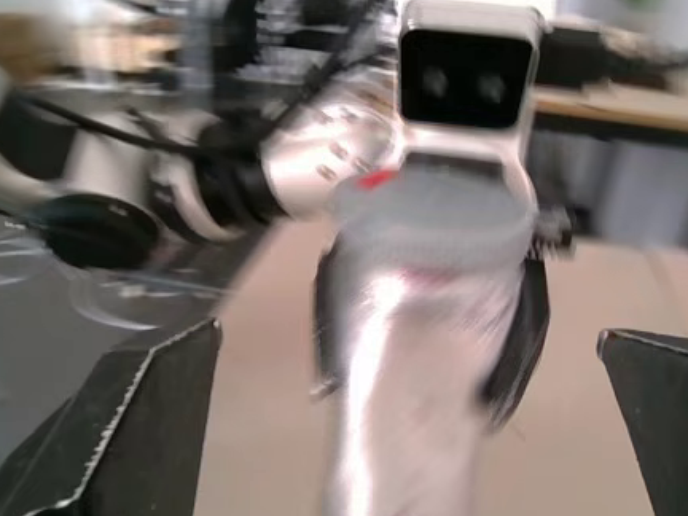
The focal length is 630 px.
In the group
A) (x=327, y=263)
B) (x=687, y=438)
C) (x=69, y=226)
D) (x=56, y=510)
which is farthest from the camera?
(x=69, y=226)

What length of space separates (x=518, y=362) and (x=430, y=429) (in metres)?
0.032

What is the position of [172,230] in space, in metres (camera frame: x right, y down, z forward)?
(-0.095, -0.015, 0.353)

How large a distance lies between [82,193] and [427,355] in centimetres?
24.5

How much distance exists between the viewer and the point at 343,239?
16.5 cm

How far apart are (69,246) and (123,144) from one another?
63 mm

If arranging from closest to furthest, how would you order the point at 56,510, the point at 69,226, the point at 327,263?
the point at 56,510 → the point at 327,263 → the point at 69,226

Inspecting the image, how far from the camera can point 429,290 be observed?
0.464 ft

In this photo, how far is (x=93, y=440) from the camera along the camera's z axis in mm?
64

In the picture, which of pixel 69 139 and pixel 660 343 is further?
pixel 69 139

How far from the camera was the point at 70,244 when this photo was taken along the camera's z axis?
0.332 meters

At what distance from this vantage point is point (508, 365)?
6.16 inches

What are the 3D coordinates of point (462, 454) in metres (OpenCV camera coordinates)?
(0.029, 0.048, 0.151)

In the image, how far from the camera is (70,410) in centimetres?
6.8

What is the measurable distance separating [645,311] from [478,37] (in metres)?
0.460

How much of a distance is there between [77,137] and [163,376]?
30.8cm

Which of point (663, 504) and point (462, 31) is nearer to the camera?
point (663, 504)

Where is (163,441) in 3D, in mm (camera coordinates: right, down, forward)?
(-22, 22, 76)

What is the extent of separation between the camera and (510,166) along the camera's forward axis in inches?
7.62

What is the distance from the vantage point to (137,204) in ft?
1.112

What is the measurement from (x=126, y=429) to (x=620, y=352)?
0.076 meters

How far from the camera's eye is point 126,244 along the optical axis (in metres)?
0.337

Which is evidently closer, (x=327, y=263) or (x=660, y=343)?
(x=660, y=343)
